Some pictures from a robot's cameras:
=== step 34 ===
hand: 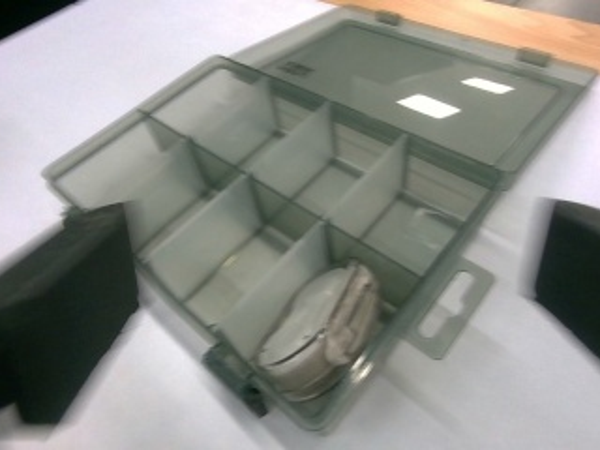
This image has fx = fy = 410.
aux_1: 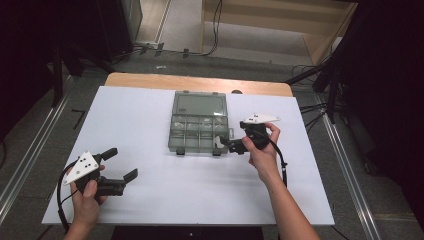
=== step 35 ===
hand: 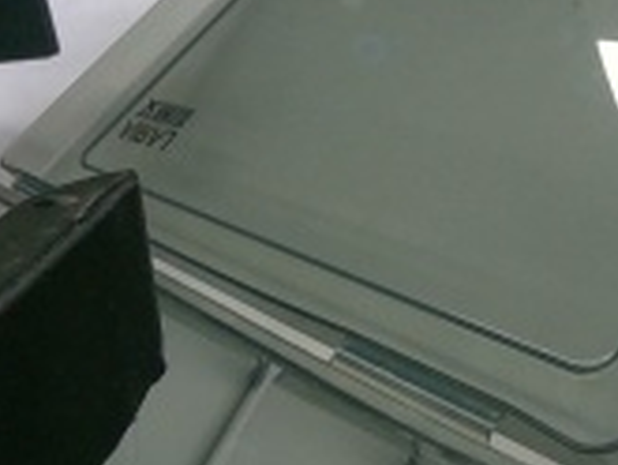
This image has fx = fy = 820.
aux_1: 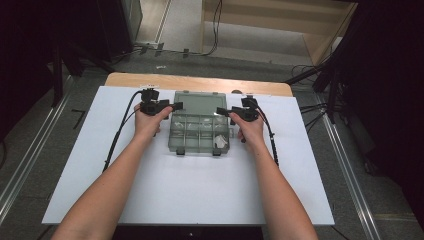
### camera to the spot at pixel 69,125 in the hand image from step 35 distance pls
Judging by eye, the spot at pixel 69,125 in the hand image from step 35 is 247 mm from the camera.

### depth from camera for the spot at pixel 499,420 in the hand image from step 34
In camera coordinates, the spot at pixel 499,420 in the hand image from step 34 has a depth of 155 mm.

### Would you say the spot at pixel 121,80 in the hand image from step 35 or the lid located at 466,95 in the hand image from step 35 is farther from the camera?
Between the spot at pixel 121,80 in the hand image from step 35 and the lid located at 466,95 in the hand image from step 35, the object deeper in the scene is the spot at pixel 121,80 in the hand image from step 35.

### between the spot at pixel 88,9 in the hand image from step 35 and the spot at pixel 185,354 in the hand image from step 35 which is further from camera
Between the spot at pixel 88,9 in the hand image from step 35 and the spot at pixel 185,354 in the hand image from step 35, the one lying at greater depth is the spot at pixel 88,9 in the hand image from step 35.

